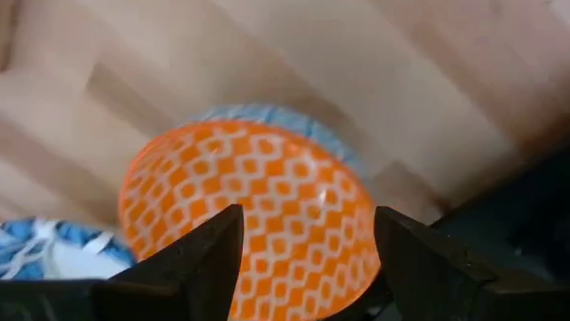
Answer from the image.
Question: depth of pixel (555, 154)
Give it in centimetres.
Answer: 14.5 cm

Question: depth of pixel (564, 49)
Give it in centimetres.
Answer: 12.8 cm

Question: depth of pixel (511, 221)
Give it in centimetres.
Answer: 16.2 cm

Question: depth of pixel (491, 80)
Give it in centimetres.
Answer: 13.7 cm

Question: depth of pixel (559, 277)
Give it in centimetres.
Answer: 15.2 cm

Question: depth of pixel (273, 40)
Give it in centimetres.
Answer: 14.3 cm

